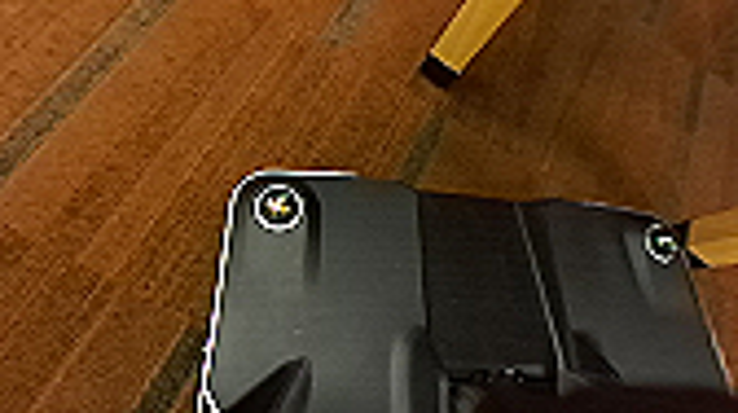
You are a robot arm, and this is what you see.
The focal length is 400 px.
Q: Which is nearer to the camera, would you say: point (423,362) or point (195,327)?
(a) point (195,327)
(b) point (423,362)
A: (b)
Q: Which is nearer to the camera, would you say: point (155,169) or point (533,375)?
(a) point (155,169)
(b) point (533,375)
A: (b)
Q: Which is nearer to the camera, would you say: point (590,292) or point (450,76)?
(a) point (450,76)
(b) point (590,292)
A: (b)
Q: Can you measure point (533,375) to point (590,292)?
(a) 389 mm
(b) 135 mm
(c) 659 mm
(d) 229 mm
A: (b)
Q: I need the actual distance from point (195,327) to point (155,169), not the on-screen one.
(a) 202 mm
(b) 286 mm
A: (b)
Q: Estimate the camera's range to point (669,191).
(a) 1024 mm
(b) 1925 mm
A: (a)
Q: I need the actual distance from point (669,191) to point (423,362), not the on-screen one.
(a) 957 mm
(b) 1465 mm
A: (a)
